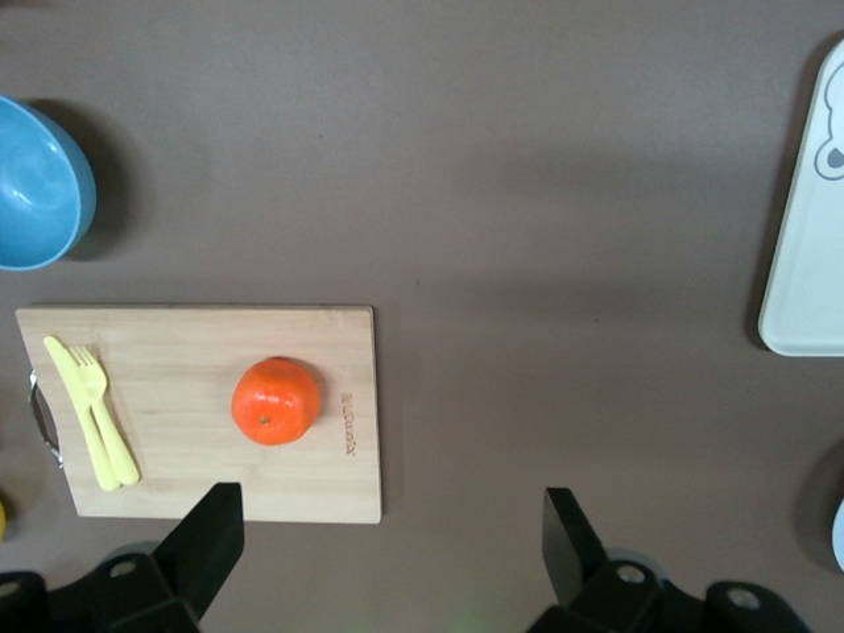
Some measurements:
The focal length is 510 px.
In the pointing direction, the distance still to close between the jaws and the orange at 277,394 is 26.5 centimeters.
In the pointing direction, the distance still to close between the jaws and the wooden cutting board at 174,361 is 31.7 centimeters.
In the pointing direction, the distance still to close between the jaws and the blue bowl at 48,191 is 27.6 centimeters.
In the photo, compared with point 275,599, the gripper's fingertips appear higher.
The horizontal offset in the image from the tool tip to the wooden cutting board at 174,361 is 22.8 centimeters to the left.
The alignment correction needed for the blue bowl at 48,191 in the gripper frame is 30.9 centimeters to the left and 14.8 centimeters up.
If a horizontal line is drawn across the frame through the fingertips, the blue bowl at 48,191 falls above it.
